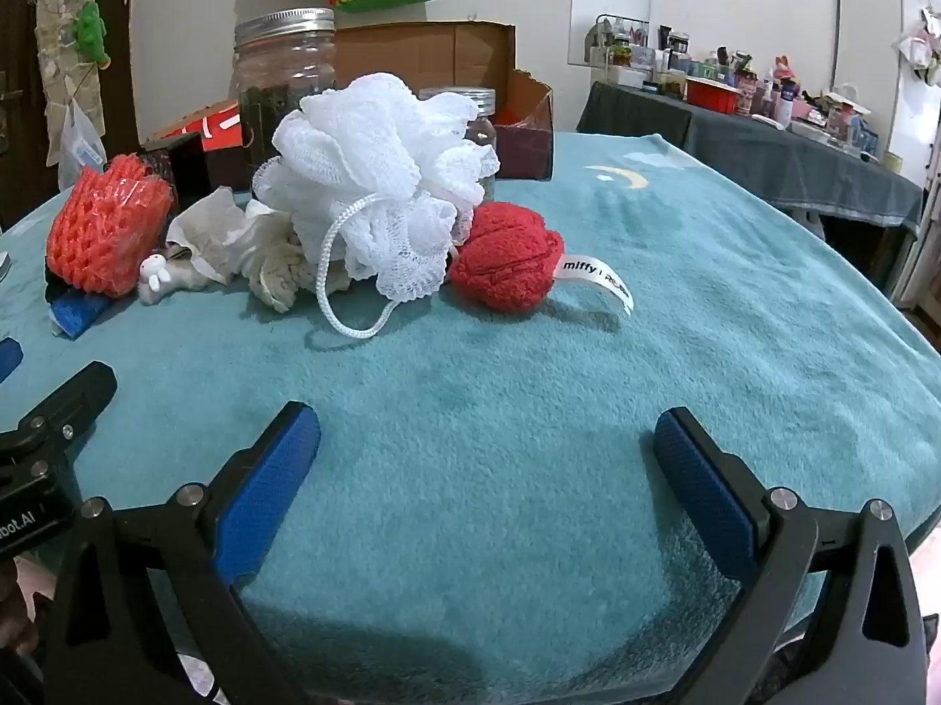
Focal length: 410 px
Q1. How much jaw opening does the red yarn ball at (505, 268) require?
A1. 36 millimeters

